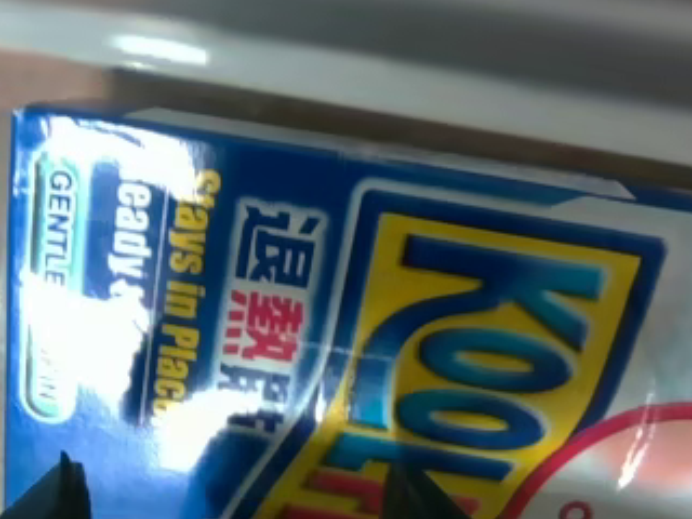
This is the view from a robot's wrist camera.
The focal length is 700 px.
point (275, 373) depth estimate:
0.10 m
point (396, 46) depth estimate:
0.12 m
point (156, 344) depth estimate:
0.10 m
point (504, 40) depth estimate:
0.12 m
